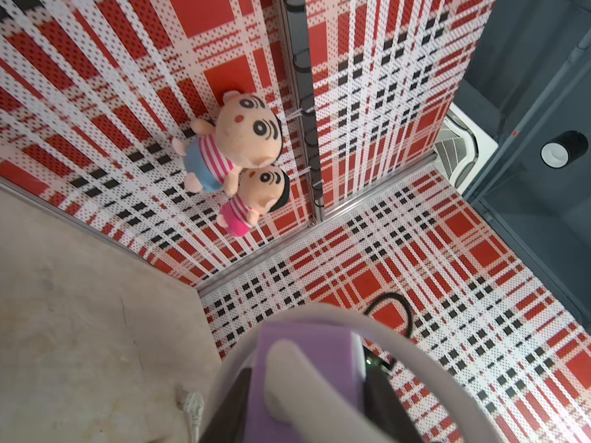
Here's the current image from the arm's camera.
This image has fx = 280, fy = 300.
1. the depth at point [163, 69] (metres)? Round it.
0.42 metres
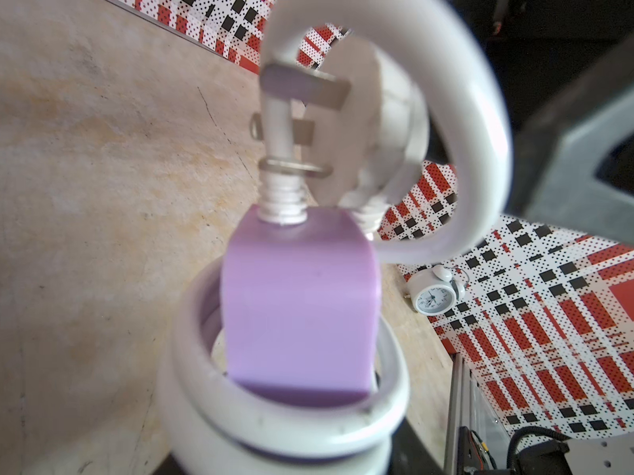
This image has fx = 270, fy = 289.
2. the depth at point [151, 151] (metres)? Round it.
0.26 metres
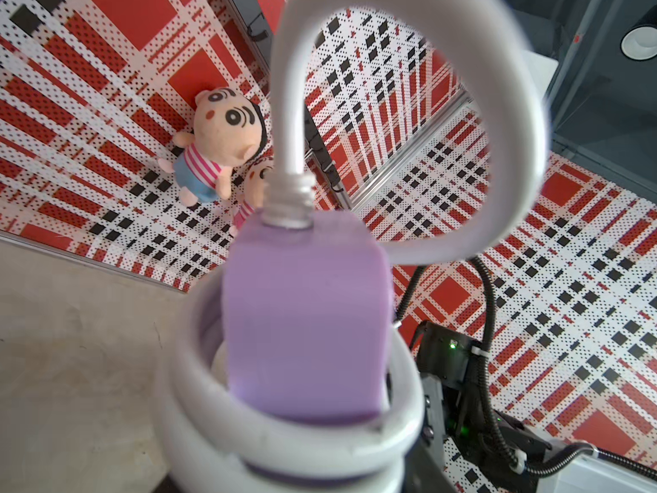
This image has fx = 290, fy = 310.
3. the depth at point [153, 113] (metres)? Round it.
0.42 metres
